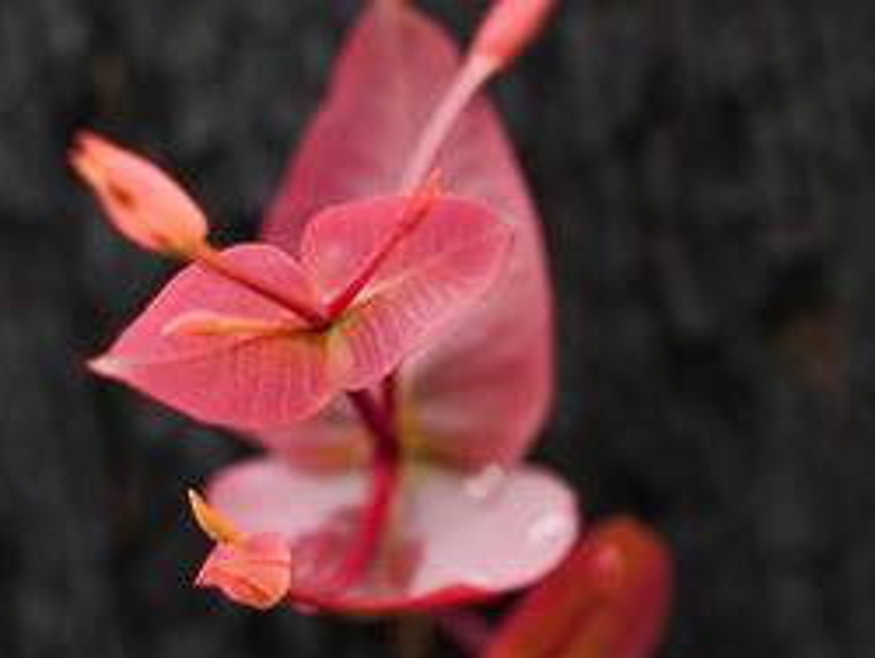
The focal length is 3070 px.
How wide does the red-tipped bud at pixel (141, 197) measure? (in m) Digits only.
0.008

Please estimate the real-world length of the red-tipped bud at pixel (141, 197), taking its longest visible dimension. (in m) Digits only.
0.017

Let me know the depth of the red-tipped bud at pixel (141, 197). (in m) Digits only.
0.326

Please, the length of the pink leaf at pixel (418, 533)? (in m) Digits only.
0.044

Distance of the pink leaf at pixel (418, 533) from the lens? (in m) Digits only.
0.378

